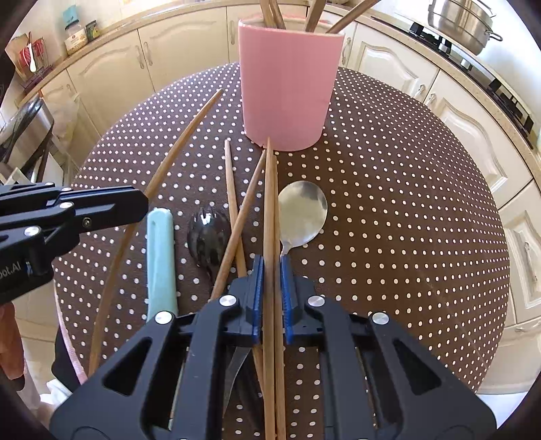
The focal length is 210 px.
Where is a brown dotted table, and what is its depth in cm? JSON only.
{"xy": [405, 220], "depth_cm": 15.0}
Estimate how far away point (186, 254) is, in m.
0.13
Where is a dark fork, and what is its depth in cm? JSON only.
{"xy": [207, 234], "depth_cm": 13.6}
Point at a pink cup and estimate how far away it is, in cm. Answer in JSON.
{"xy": [287, 84], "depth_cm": 12.3}
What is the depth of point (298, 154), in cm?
17.8
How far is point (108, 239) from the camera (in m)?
0.13
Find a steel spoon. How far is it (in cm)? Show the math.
Position in the image: (302, 210)
Endpoints: (301, 180), (304, 244)
Span in pixels = √((304 − 301)² + (244 − 180)²) = 64 px
Actual span ≈ 4.4 cm
Distance = focal length × actual span ÷ span in pixels = 210 × 4.4 ÷ 64 = 14.4 cm
